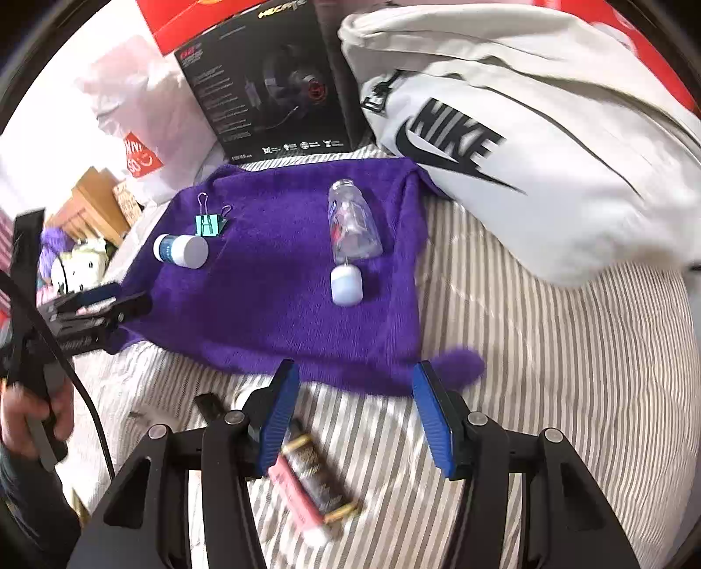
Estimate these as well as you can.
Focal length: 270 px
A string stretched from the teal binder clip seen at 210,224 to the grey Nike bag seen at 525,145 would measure 12.5 inches.
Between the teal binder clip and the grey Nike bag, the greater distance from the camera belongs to the teal binder clip.
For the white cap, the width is 0.9 inches.
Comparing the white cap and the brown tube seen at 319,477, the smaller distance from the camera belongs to the brown tube.
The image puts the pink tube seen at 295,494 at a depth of 5.4 inches.
